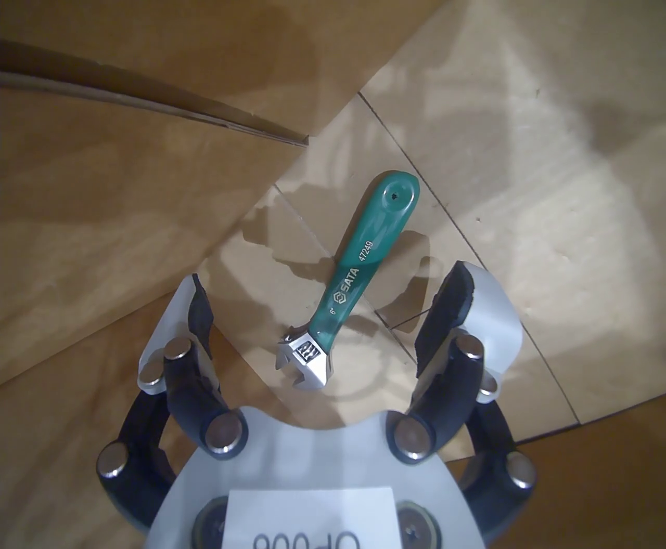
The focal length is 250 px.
Tell me if point x=467, y=81 is farther away than point x=290, y=451. Write 1 for yes and 0 for no.
Answer: 1
Let me know the depth of point x=215, y=453. Report lengths in cm. Leave out the unit.
Answer: 6.7
Looking at this photo, is point x=279, y=471 or point x=529, y=44 farther from where the picture was taken?
Answer: point x=529, y=44
Can you tell how far point x=309, y=465 is from the camera? Report lengths in cm. Leave out the unit.
Answer: 6.8
What is the distance between point x=290, y=451 and point x=279, y=471, measured point to point? Report lengths in cm. Leave out the unit.
Answer: 0.6
Can you measure point x=309, y=465 to point x=467, y=81? Report lengths in cm. Leave out the unit.
Answer: 35.9
